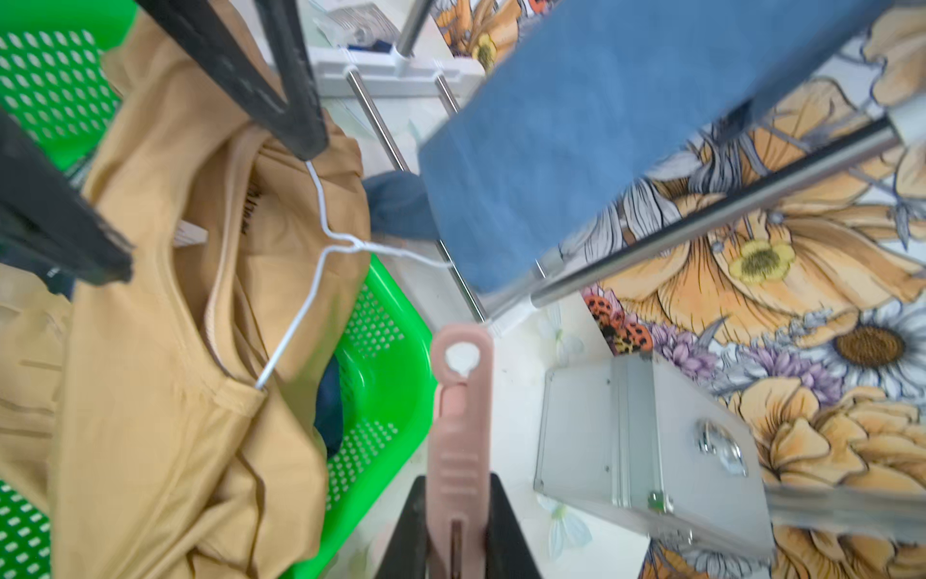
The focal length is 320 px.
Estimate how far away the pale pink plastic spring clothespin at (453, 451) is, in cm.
7.3
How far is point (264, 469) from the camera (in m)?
0.188
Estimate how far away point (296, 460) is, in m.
0.193
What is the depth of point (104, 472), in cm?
16.0
